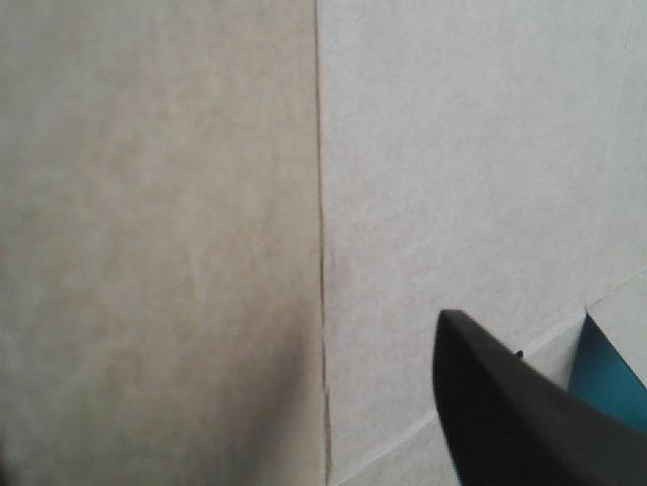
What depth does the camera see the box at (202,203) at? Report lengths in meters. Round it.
Depth: 0.12 m.
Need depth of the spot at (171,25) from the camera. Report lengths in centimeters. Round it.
That's 11 cm.
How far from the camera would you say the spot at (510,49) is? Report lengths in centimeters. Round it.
I'd estimate 19 cm.
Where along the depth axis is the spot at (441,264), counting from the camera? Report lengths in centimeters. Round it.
Maybe 20 cm.
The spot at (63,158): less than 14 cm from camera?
Yep.
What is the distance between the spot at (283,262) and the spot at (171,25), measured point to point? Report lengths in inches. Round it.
approx 3 in
